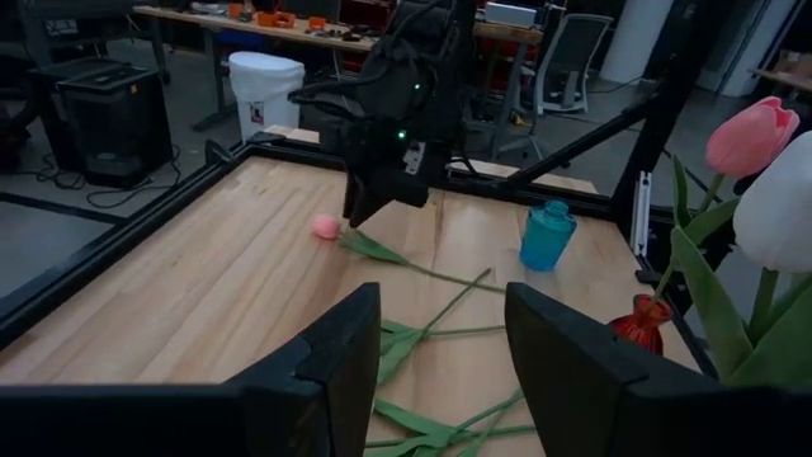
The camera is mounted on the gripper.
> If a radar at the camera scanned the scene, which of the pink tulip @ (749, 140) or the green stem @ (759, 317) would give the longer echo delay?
The pink tulip
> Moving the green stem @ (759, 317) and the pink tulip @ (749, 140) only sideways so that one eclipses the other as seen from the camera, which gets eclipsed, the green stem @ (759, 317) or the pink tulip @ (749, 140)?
The pink tulip
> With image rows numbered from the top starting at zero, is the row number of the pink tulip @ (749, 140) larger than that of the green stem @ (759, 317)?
No
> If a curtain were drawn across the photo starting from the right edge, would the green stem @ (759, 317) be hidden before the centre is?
Yes
